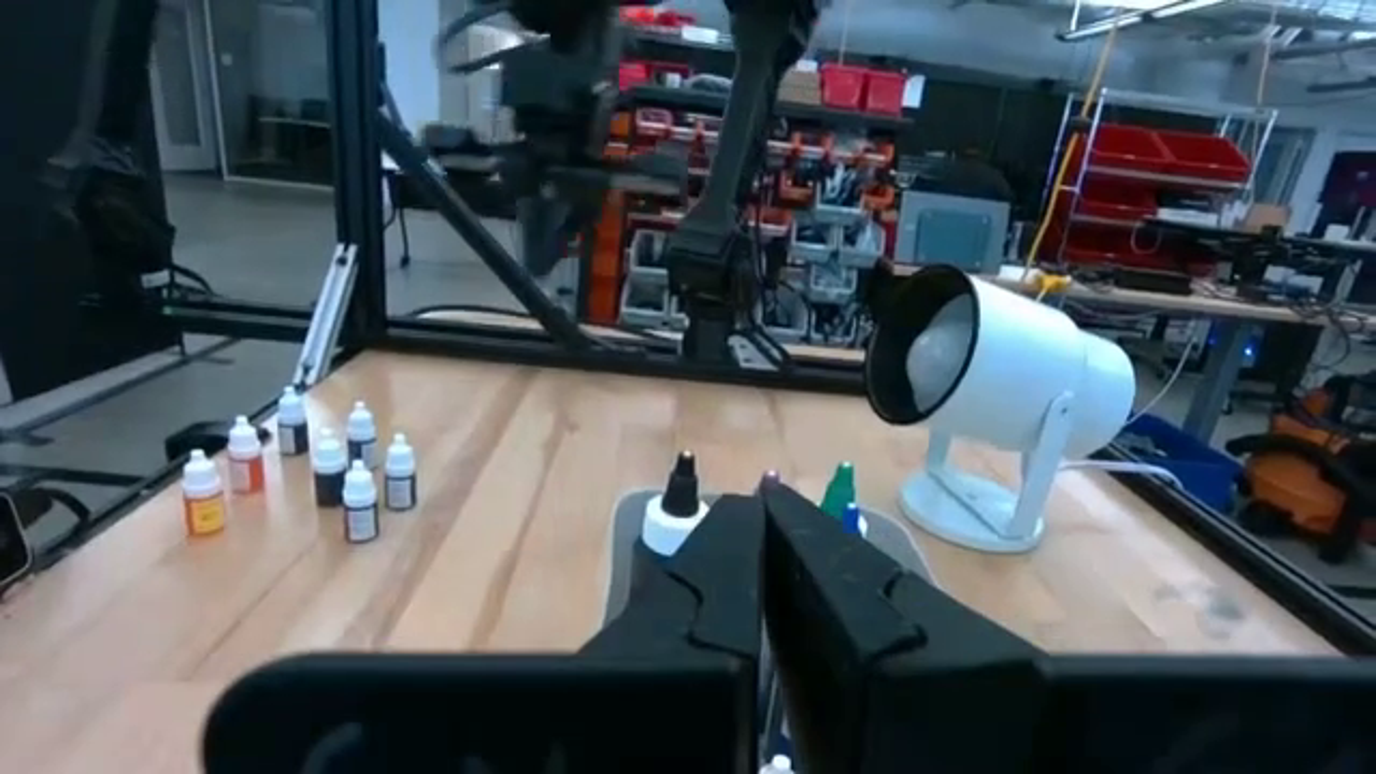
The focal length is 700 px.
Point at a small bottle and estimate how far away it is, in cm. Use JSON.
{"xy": [203, 493], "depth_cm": 38.9}
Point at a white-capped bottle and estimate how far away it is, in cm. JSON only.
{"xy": [398, 474], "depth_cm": 43.4}
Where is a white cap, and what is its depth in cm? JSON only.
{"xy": [360, 491], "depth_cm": 39.8}
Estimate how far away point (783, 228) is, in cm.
229.1
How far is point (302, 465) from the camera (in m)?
0.48
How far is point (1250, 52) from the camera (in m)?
4.26
